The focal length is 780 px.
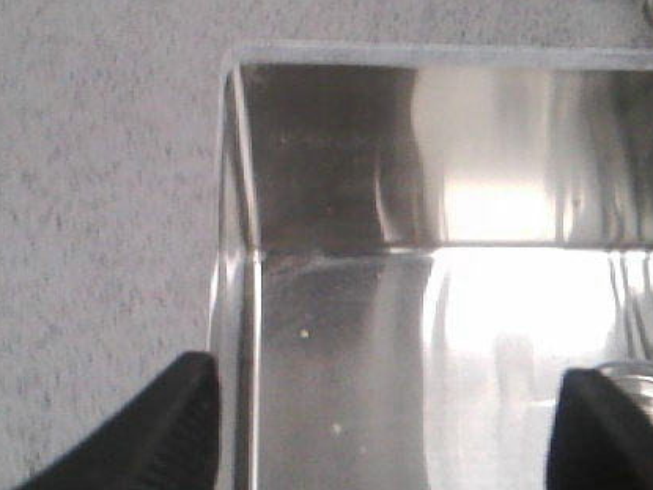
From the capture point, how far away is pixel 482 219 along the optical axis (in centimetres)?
58.9

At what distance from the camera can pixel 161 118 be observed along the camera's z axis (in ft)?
1.364

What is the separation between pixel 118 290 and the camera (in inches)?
13.99

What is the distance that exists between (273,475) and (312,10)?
293 millimetres

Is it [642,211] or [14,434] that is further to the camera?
[642,211]

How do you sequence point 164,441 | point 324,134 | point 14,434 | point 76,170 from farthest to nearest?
point 324,134
point 76,170
point 14,434
point 164,441

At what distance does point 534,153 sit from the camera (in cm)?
53.2

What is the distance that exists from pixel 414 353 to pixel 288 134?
0.183 meters

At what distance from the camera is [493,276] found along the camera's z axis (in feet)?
1.975

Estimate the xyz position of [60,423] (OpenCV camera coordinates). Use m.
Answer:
(-0.106, 0.071, 0.321)

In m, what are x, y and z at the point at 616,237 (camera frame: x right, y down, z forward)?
(0.231, -0.006, 0.615)

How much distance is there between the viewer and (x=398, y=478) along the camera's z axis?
0.512 m

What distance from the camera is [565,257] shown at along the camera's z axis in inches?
24.28

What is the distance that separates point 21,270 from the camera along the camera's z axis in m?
0.359

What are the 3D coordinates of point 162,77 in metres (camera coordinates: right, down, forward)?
(-0.092, -0.094, 0.433)

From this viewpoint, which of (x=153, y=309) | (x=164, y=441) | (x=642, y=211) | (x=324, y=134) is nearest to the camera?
(x=164, y=441)

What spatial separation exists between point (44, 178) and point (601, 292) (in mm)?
421

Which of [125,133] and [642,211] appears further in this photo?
[642,211]

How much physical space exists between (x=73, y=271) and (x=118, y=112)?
101mm

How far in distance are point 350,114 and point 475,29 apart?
95 millimetres

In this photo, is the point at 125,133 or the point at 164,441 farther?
the point at 125,133

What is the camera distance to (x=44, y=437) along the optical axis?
0.317 m

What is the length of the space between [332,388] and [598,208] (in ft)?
0.798
